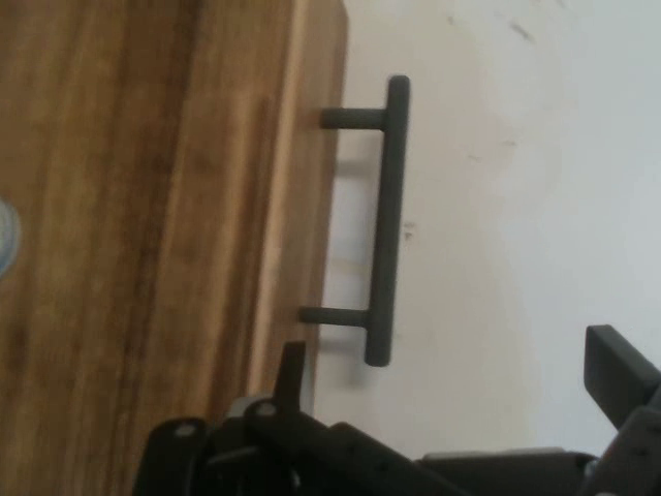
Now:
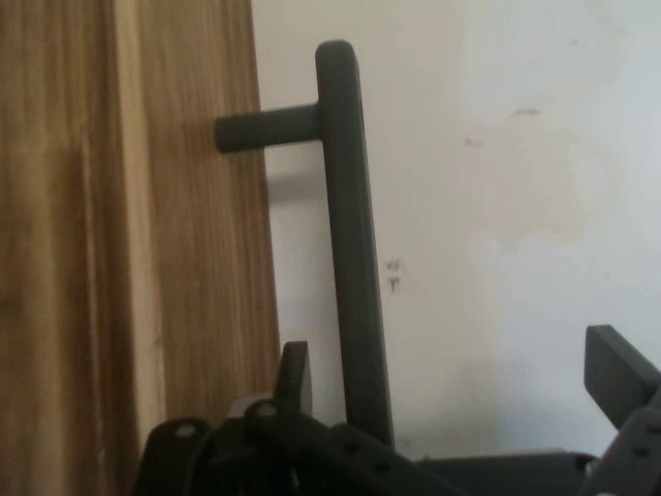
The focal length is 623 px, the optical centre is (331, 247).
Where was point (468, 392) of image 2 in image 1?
[446, 312]
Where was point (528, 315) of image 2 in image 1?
[492, 268]
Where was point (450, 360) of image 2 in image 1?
[438, 290]
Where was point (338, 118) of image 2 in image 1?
[395, 119]
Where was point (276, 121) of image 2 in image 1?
[357, 117]
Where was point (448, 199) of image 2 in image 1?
[453, 190]
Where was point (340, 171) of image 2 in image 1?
[392, 148]
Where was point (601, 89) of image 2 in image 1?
[558, 136]
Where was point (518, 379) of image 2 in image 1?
[479, 307]
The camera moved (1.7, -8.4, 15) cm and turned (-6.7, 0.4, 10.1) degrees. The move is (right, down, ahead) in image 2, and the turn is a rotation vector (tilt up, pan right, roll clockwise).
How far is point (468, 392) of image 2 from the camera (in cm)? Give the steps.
Same point in image 1: (446, 312)
Lens distortion: small
Without the rotation = (446, 312) rotated by (6.7, -0.4, -10.1) degrees = (444, 219)
Parallax in y = 219 - 392 = -173 px
Pixels from centre = 219 - 247 = -28 px
Depth = (focal length · move down - pixels from centre · move ahead) / parallax = (623 · (-8.4) - (-28) · 15) / (-173) = (-5233.2 - (-420)) / (-173) = -4813.2 / (-173) = 27.8 cm
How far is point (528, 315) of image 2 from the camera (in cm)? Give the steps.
Same point in image 1: (492, 268)
Lens distortion: small
Without the rotation = (492, 268) rotated by (6.7, -0.4, -10.1) degrees = (483, 167)
Parallax in y = 167 - 315 = -148 px
Pixels from centre = 167 - 247 = -80 px
Depth = (focal length · move down - pixels from centre · move ahead) / parallax = (623 · (-8.4) - (-80) · 15) / (-148) = (-5233.2 - (-1200)) / (-148) = -4033.2 / (-148) = 27.3 cm
